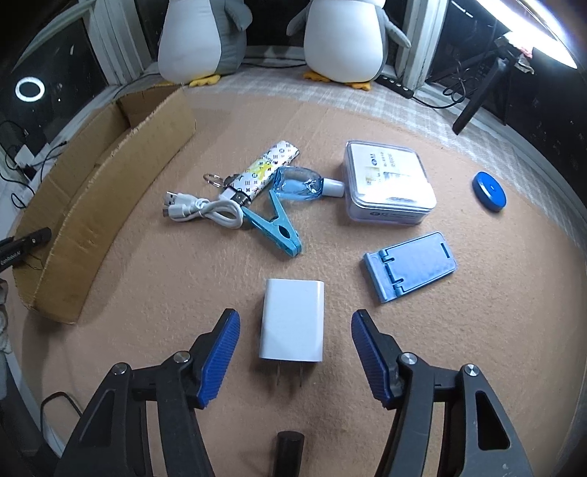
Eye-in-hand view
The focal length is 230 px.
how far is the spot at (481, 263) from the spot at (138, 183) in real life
32.8 centimeters
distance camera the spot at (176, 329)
14.0 centimeters
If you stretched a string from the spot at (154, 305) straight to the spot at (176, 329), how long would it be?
2.8 centimeters
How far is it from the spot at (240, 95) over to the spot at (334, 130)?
15.6 centimeters
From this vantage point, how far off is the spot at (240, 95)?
25.8 centimeters
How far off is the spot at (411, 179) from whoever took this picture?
15.8 centimeters
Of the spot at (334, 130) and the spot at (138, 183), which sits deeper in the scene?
the spot at (334, 130)
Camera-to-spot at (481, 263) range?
15.5 centimeters
